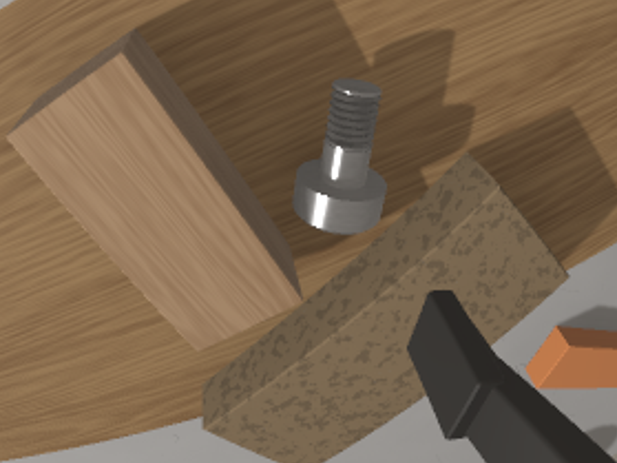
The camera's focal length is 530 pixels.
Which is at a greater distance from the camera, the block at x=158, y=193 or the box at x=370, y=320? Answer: The box, it's more distant.
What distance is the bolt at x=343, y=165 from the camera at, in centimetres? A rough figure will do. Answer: 16 centimetres from the camera.
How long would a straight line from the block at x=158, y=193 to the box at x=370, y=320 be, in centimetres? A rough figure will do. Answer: Best guess: 9 centimetres.
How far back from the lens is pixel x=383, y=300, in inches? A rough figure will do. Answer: 8 inches.
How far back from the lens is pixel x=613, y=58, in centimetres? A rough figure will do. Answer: Estimated at 19 centimetres.
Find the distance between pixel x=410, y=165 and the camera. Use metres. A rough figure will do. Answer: About 0.20 metres.
